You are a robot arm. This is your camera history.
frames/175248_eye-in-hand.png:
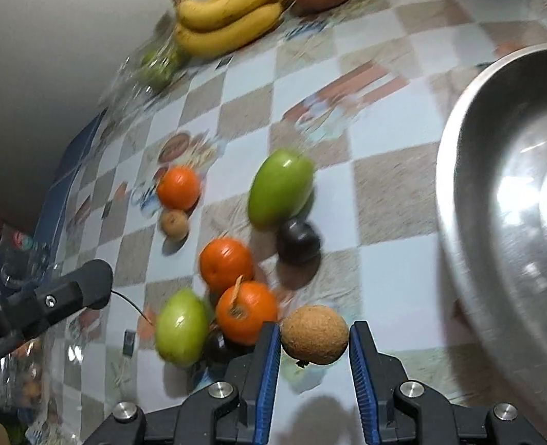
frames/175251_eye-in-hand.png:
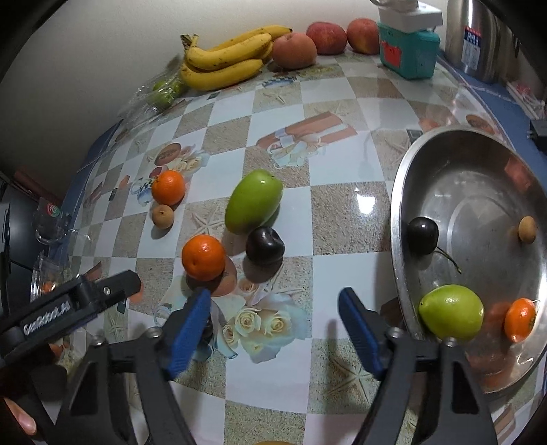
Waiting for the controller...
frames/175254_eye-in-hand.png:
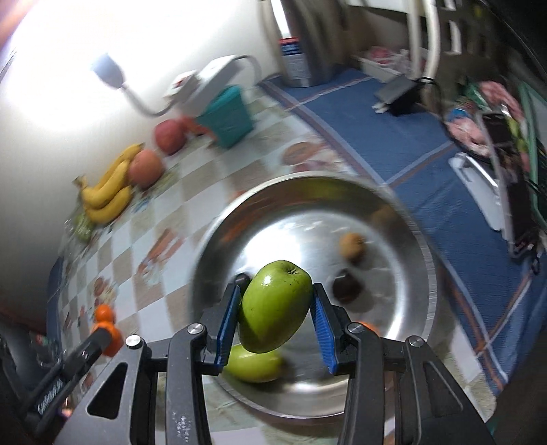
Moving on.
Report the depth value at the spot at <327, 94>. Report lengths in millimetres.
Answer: about 313 millimetres
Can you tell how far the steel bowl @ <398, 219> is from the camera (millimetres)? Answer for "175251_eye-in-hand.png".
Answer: about 114 millimetres
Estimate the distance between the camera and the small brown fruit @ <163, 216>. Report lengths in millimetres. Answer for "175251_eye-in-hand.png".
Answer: about 193 millimetres
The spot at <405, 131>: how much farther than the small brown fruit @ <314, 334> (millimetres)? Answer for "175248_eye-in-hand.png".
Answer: about 81 millimetres
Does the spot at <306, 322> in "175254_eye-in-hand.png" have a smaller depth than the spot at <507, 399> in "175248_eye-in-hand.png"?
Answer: no
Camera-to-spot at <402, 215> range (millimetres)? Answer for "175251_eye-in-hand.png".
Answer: about 117 millimetres
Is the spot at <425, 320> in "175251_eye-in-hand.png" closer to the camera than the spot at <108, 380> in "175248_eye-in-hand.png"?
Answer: yes
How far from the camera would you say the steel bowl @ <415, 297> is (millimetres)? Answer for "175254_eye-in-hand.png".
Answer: about 143 millimetres
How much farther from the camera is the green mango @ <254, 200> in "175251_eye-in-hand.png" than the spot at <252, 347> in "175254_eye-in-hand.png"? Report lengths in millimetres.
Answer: 46 millimetres
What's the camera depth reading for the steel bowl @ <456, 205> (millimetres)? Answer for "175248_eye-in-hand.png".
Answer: about 125 millimetres
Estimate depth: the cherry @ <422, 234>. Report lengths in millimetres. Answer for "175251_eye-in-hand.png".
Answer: about 117 millimetres
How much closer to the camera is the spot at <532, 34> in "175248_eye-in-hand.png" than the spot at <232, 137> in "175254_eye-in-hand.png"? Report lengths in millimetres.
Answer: 149 millimetres
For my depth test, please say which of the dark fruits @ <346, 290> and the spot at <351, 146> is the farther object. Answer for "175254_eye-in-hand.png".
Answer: the spot at <351, 146>
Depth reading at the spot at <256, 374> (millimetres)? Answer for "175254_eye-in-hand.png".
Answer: about 144 millimetres
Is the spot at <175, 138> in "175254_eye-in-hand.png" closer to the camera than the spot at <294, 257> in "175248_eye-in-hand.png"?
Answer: no
